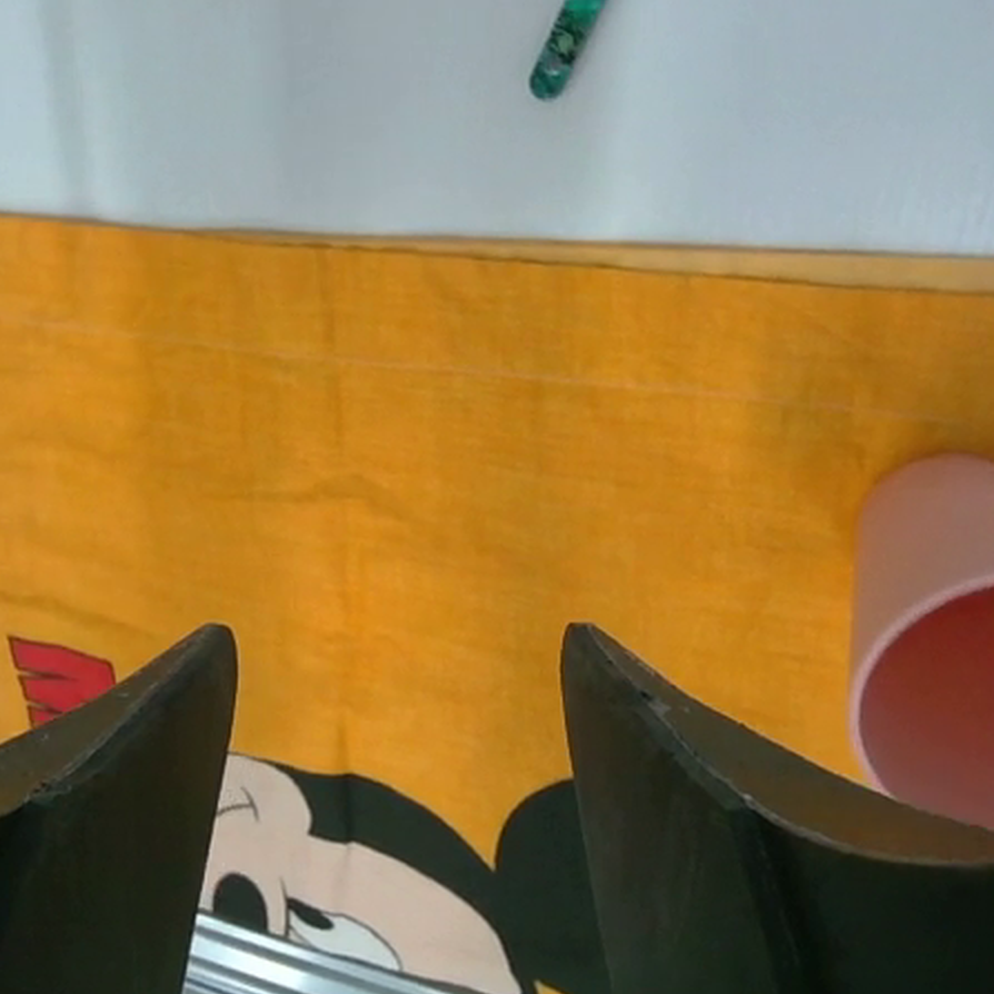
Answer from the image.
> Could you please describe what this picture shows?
Two dark gripper fingers reach over an orange cloth with a cartoon character printed on it, with a pink cup lying at the right and part of a green object on a pale surface at the top.
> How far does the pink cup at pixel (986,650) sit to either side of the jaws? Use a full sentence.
Compared with the fingertips, the pink cup at pixel (986,650) sits off to the side by 20.2 cm to the right.
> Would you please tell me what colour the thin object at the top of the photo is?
Dark green
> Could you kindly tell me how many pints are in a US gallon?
Eight pints
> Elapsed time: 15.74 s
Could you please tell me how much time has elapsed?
The elapsed time is 15.74 seconds.
